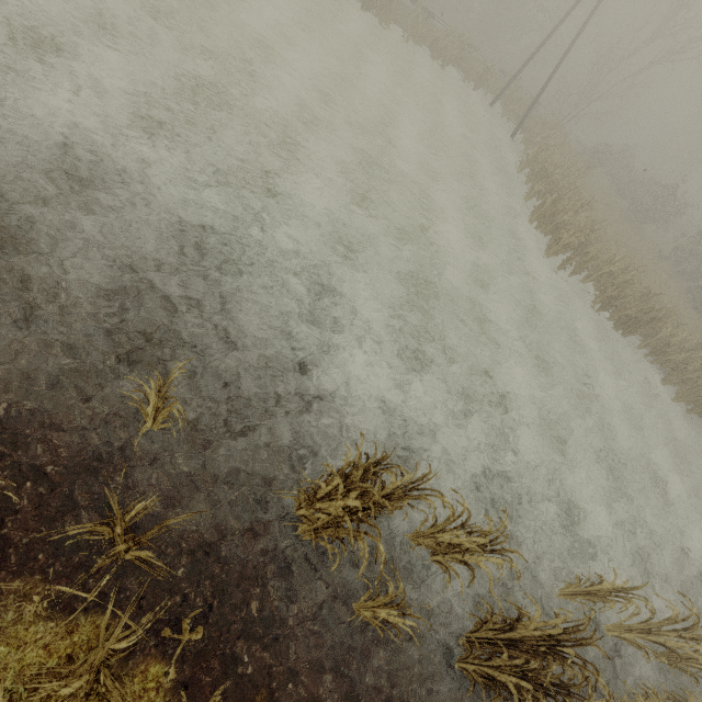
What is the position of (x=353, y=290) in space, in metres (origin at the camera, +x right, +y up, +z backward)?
(0.06, 1.37, -7.90)

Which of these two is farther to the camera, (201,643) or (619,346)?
(619,346)

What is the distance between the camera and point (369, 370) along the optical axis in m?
6.89

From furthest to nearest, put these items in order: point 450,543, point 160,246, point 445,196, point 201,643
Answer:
point 445,196 > point 160,246 > point 450,543 > point 201,643

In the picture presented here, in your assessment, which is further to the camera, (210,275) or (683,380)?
(683,380)

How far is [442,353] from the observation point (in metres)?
8.41

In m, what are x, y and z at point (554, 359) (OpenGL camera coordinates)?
(6.50, -0.26, -11.21)

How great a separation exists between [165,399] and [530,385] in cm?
917

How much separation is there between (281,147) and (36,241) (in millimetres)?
6463

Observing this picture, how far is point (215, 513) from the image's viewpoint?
429 centimetres

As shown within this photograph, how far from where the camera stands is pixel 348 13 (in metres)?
20.0

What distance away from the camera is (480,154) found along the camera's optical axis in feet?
61.3

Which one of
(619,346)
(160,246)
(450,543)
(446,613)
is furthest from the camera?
(619,346)

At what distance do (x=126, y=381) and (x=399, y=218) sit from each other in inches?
347

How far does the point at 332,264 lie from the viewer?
314 inches

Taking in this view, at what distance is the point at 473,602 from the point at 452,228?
35.5ft

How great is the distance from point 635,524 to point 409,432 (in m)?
7.06

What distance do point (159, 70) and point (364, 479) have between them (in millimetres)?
10268

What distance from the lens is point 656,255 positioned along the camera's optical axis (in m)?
28.4

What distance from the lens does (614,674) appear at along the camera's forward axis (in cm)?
616

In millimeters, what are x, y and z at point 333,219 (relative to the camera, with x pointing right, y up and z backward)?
(-431, 3326, -8906)

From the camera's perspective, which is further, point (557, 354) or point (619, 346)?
point (619, 346)

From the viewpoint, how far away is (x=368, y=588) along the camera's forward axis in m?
4.77
